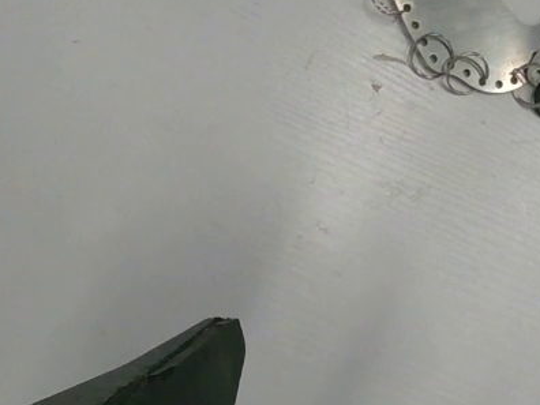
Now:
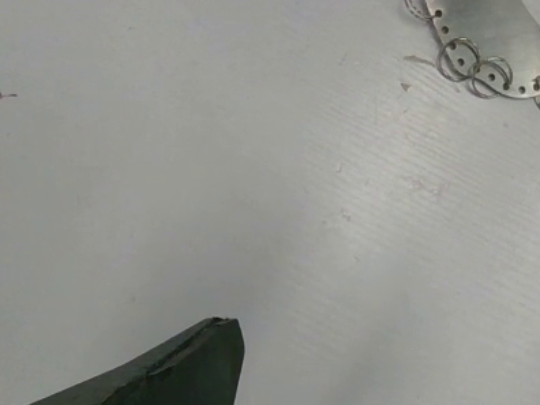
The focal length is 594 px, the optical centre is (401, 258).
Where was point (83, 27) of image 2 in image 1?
[24, 44]
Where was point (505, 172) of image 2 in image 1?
[485, 171]
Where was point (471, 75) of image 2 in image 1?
[445, 72]
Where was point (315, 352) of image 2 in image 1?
[300, 371]
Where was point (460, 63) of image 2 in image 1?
[433, 59]
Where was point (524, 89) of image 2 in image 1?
[501, 83]
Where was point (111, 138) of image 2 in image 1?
[65, 162]
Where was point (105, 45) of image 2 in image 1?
[50, 62]
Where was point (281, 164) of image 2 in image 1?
[251, 178]
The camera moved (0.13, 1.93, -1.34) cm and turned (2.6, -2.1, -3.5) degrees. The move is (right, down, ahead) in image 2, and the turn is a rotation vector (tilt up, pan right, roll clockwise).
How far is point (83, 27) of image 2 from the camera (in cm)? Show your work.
In image 1: (24, 44)
Lens distortion: small
Without the rotation = (24, 44) rotated by (-2.6, 2.1, 3.5) degrees = (72, 57)
Disparity in y = 57 - 27 = 30 px
Pixels from centre = 57 - 258 = -201 px
Depth = (focal length * move down - pixels from centre * move ahead) / disparity = (594 * 1.93 - (-201) * (-1.34)) / 30 = (1146.42 - 269.34) / 30 = 877.08 / 30 = 29.2 cm
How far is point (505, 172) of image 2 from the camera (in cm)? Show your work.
In image 1: (485, 171)
Lens distortion: small
Without the rotation = (485, 171) rotated by (-2.6, 2.1, 3.5) degrees = (511, 204)
Disparity in y = 204 - 172 = 32 px
Pixels from centre = 204 - 258 = -54 px
Depth = (focal length * move down - pixels from centre * move ahead) / disparity = (594 * 1.93 - (-54) * (-1.34)) / 32 = (1146.42 - 72.36) / 32 = 1074.06 / 32 = 33.6 cm
